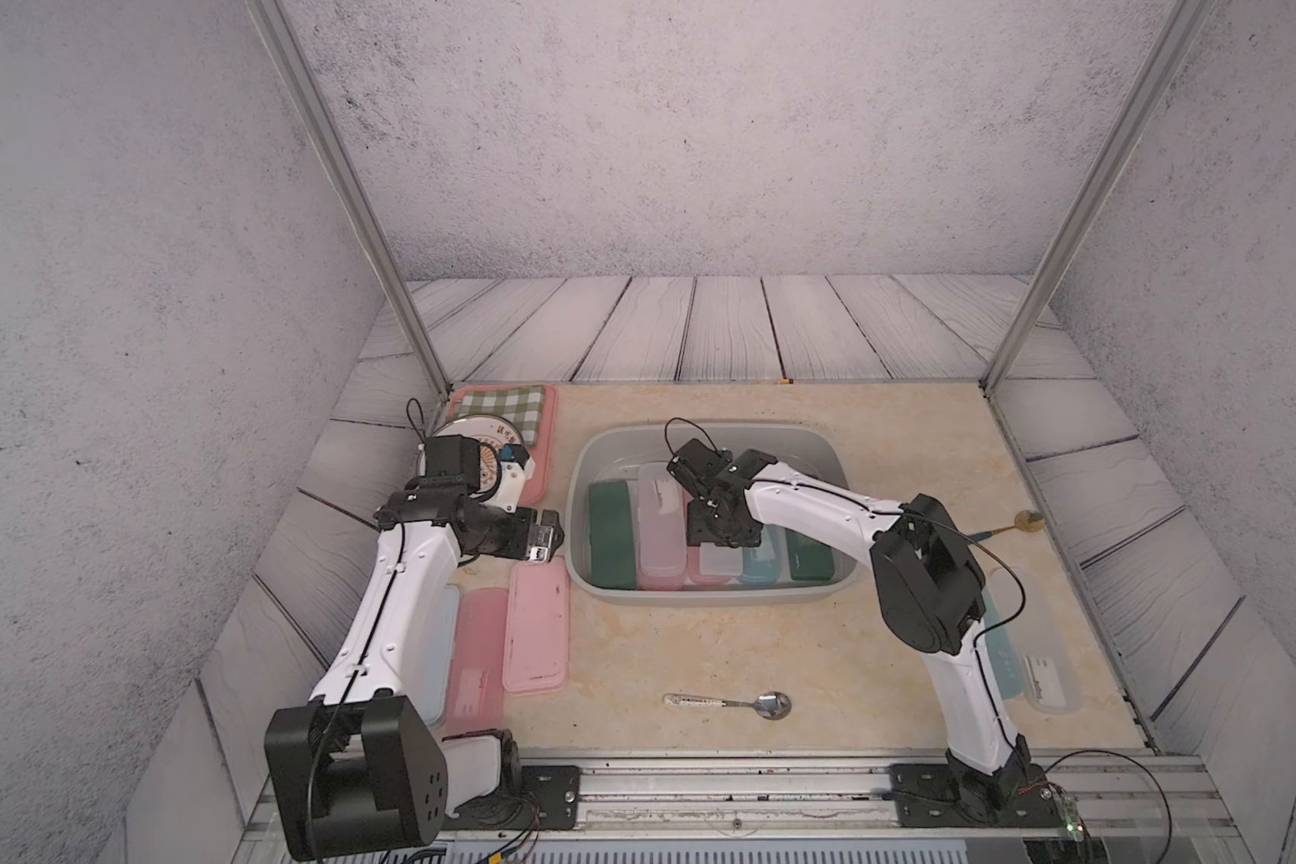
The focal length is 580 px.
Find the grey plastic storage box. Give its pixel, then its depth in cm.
(619, 531), 96.5 cm
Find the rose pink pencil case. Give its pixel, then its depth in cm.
(476, 688), 82.4 cm
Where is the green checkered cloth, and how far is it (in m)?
(520, 405), 1.185 m
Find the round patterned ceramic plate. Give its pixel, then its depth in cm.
(491, 432), 112.1 cm
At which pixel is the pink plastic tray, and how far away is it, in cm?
(541, 455), 111.0 cm
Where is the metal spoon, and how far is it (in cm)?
(775, 705), 79.6 cm
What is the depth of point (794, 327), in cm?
116.8
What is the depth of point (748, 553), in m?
0.958
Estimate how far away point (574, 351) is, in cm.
121.0
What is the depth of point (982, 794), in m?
0.643
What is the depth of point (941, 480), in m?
1.075
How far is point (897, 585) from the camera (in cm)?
52.8
